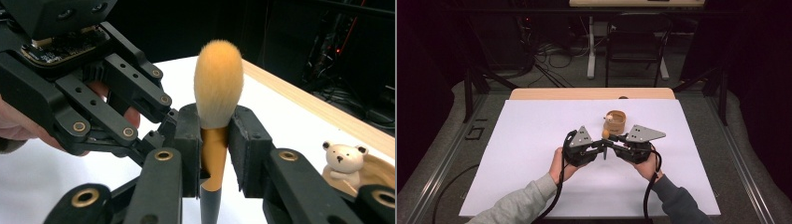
1. Which has the larger distance to the camera, point (207, 36) or the upright makeup brush at (215, 113)? Answer in a sentence.
Comparing how far point (207, 36) and the upright makeup brush at (215, 113) are from the camera, the farther is point (207, 36).
2. Is point (248, 2) further away from the camera than point (374, 84)? Yes or no?
No.
3. Compute the depth difference, point (226, 28) minus point (44, 211). Answer in m. Answer in a sentence.
Relative to point (44, 211), point (226, 28) is further back by 1.35 m.
4. Need depth of point (347, 56) from the camera. Answer in m. Answer in a sentence.
The distance between the lens and point (347, 56) is 1.75 m.
5. Distance of point (273, 71) from the lens, in m? Answer in a sentence.
Point (273, 71) has a depth from the camera of 1.60 m.
6. Estimate, in the real 3D scene, the distance from point (248, 2) to the upright makeup brush at (215, 113). Answer in m. Answer in a sentence.
Measured point to point, point (248, 2) and the upright makeup brush at (215, 113) are 1.48 m apart.
